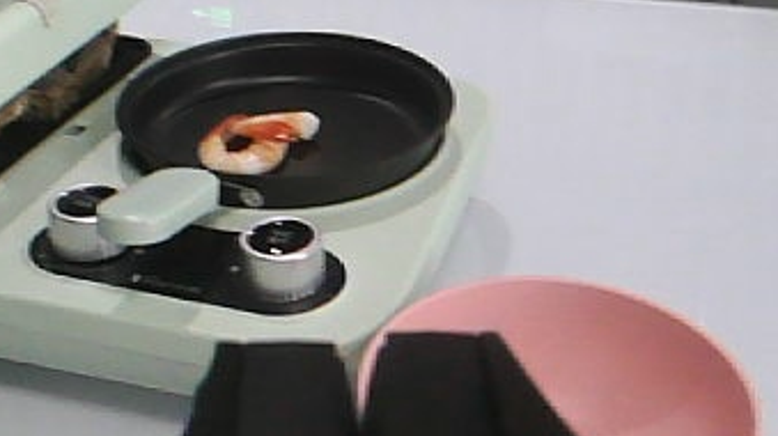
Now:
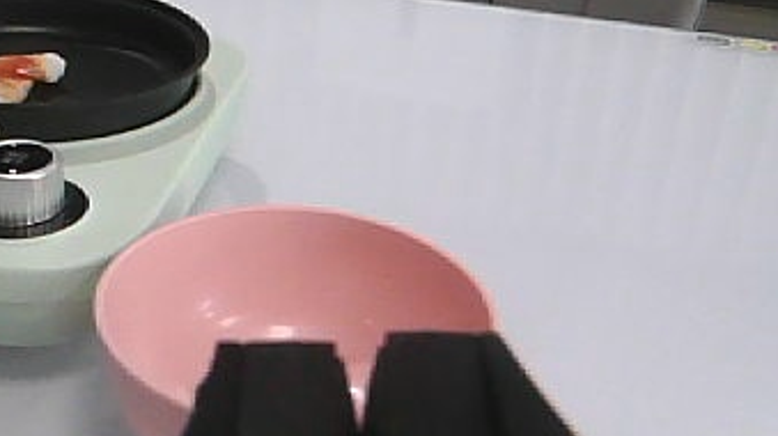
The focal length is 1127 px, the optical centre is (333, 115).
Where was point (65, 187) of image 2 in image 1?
[325, 258]
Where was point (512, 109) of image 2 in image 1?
[767, 132]
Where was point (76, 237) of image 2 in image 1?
[338, 312]
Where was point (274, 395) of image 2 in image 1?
on the gripper
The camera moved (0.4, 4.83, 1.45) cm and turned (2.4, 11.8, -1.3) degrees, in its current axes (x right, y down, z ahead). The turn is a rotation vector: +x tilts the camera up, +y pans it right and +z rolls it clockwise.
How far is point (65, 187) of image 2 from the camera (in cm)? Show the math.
In image 1: (325, 258)
Lens distortion: small
Corrected for the turn = (325, 258) rotated by (-2.4, -11.8, 1.3) degrees = (84, 307)
Disparity in y = 307 − 187 = 120 px
Pixels from centre = 307 − 115 = 192 px
Depth = (focal length × move down − pixels from centre × move ahead) ÷ disparity = (1127 × 4.83 − 192 × 1.45) ÷ 120 = (5443.41 − 278.4) ÷ 120 = 5165.01 ÷ 120 = 43.0 cm
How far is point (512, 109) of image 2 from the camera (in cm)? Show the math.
In image 1: (767, 132)
Lens distortion: small
Corrected for the turn = (767, 132) rotated by (-2.4, -11.8, 1.3) degrees = (516, 184)
Disparity in y = 184 − 109 = 75 px
Pixels from centre = 184 − 115 = 69 px
Depth = (focal length × move down − pixels from centre × move ahead) ÷ disparity = (1127 × 4.83 − 69 × 1.45) ÷ 75 = (5443.41 − 100.05) ÷ 75 = 5343.36 ÷ 75 = 71.2 cm
